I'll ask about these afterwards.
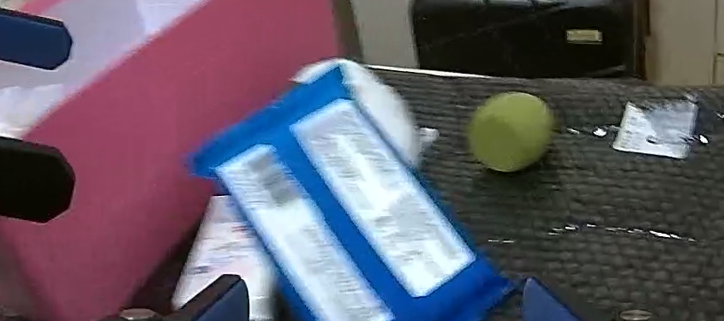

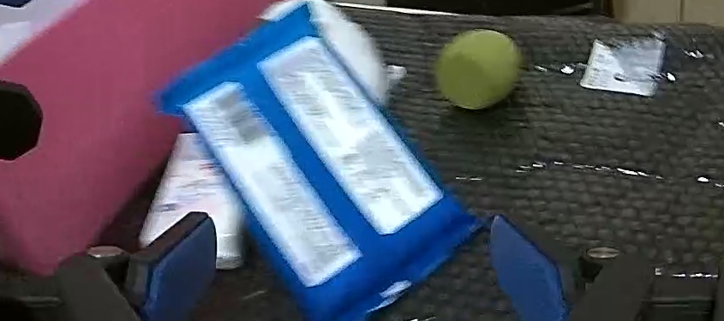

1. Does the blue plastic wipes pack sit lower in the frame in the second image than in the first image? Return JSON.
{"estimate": "no"}
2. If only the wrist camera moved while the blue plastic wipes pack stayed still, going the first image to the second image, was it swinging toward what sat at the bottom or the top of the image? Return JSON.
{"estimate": "the bottom"}
